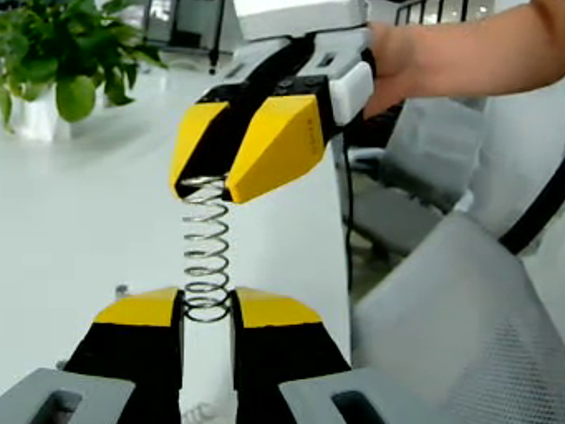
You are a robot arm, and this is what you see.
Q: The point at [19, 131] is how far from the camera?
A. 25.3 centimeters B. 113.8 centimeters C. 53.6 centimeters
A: C
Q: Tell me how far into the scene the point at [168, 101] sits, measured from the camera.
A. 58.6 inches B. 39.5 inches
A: B
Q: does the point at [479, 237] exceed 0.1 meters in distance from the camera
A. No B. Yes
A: B
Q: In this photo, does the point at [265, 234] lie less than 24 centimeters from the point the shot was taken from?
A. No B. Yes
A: A
